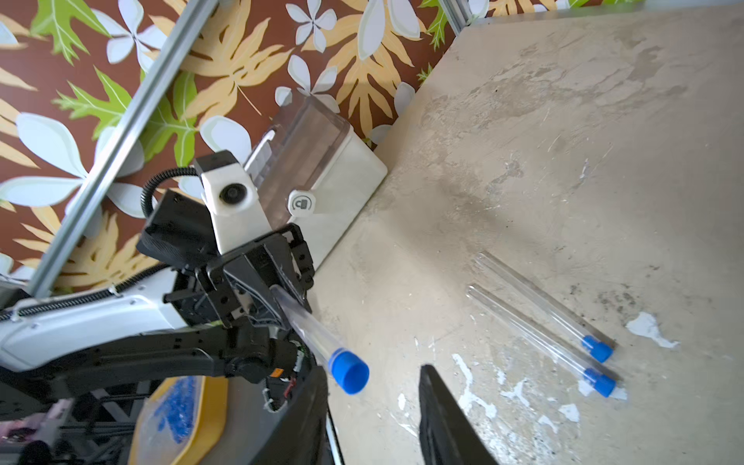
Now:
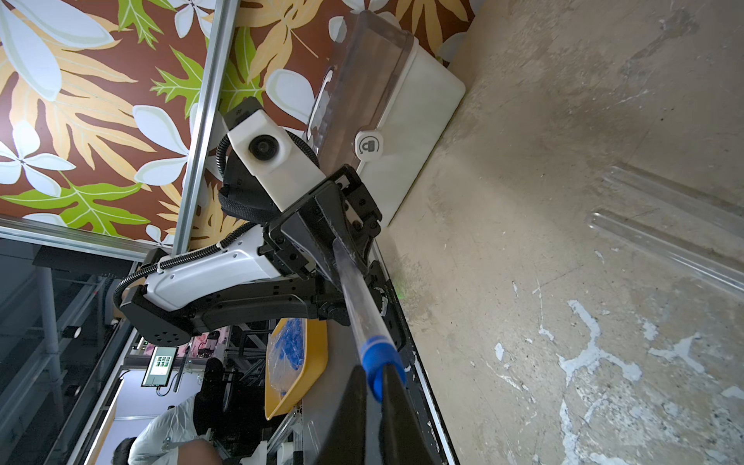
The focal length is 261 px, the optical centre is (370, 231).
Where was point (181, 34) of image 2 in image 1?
[112, 60]
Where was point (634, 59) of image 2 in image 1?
[493, 182]
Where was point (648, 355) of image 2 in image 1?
[500, 396]
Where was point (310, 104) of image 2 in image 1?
[247, 153]
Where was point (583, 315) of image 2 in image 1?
[462, 366]
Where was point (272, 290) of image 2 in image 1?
[172, 344]
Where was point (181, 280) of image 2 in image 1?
[48, 331]
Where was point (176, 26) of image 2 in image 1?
[107, 51]
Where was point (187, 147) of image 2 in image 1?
[87, 169]
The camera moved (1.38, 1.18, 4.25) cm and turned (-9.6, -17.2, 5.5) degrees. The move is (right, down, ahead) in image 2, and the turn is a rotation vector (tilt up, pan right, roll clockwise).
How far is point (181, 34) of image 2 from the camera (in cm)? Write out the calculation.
Same point in image 1: (112, 60)
Lens distortion: small, but non-square pixels can throw off triangulation
Depth ≈ 45.6 cm
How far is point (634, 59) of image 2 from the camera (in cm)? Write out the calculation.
Same point in image 1: (493, 182)
Lens distortion: small, but non-square pixels can throw off triangulation
Depth ≈ 26.2 cm
